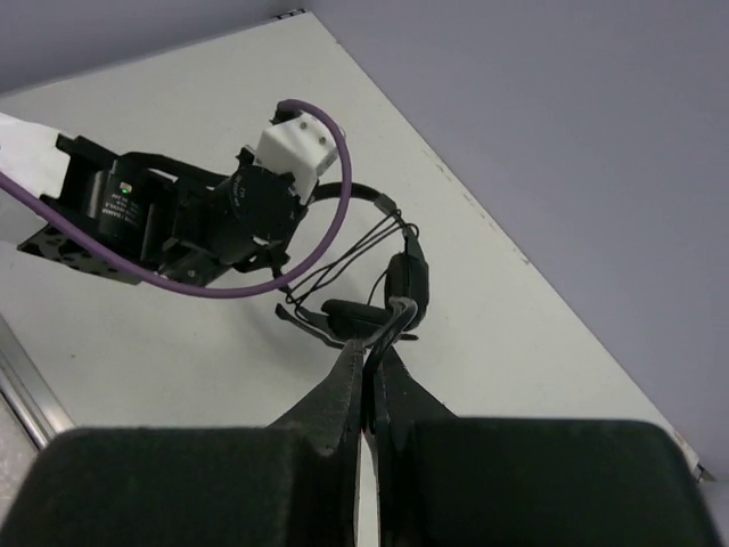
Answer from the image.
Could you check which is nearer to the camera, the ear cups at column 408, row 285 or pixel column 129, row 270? pixel column 129, row 270
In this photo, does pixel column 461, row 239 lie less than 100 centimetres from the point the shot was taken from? yep
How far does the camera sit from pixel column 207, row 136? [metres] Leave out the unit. 0.702
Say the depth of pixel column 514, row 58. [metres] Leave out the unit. 0.638
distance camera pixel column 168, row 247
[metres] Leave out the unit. 0.309
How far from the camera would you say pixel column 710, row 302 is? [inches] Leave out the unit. 24.1
